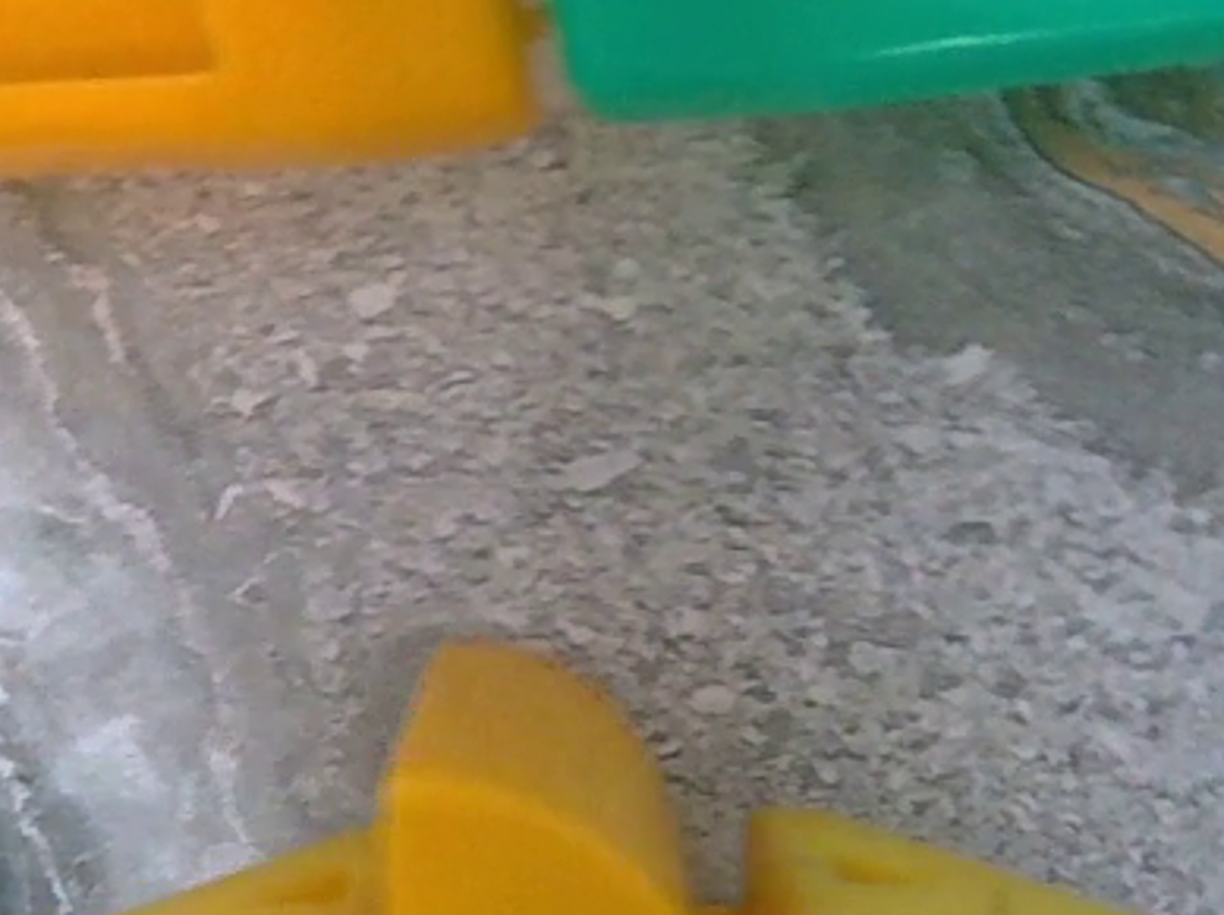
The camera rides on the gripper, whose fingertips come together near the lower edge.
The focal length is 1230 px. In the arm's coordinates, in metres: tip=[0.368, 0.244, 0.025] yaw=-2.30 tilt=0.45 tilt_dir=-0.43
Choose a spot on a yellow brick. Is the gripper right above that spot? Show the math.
Yellow brick: at (517, 790)
Spot straight below the gripper: (594, 875)
Gap right in the picture ≈ -0.001 m
Gap up in the picture ≈ 0.014 m
Picture right, in the arm's axes = (cos(yaw), sin(yaw)) = (cos(-2.30), sin(-2.30)) = (-0.666, -0.746)
Picture up, in the arm's axes = (-sin(yaw), cos(yaw)) = (0.746, -0.666)
Move = gap right × picture right + gap up × picture up = -0.001 × (-0.666, -0.746) + 0.014 × (0.746, -0.666) = (0.011, -0.009) m
New position = tip + move = (0.368, 0.244) + (0.011, -0.009) = (0.379, 0.235) m
Length of the move = √(0.011² + (-0.009)²) = 0.014 m
Lined up (within 0.02 m)? 0.014 < 0.02, so yes
